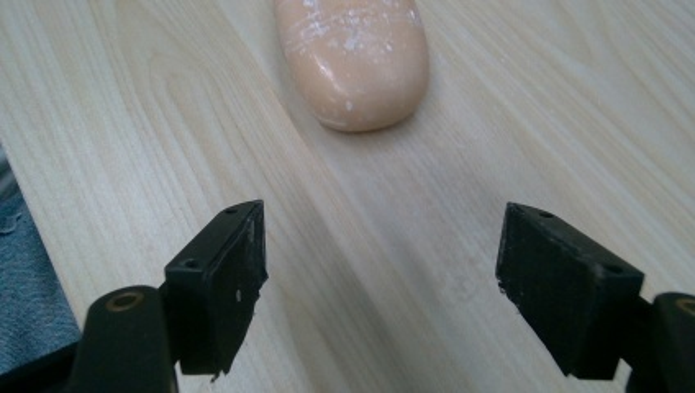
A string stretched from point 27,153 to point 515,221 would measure 18 centimeters.
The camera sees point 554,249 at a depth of 7 centimeters.
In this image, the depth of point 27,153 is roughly 14 centimeters.
